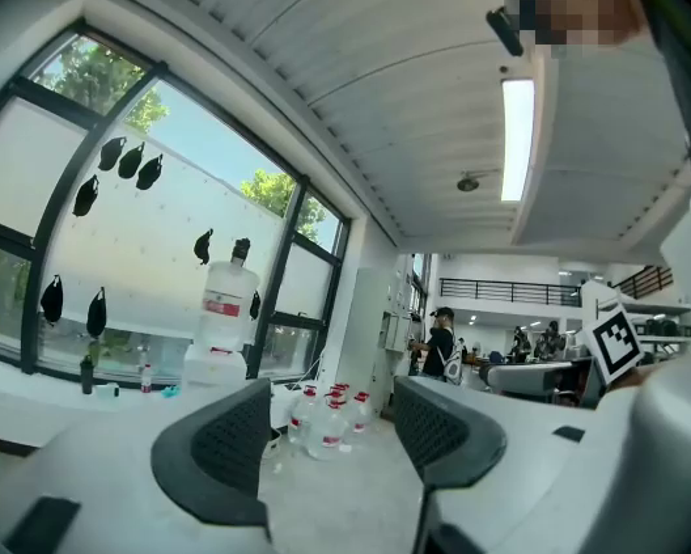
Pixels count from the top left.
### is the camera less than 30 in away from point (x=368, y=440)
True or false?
false

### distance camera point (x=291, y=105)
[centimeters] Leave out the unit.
132

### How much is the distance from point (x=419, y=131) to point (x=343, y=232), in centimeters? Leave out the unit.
154

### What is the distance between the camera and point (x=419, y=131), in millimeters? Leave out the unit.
1530

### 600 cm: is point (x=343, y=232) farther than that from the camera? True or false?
false

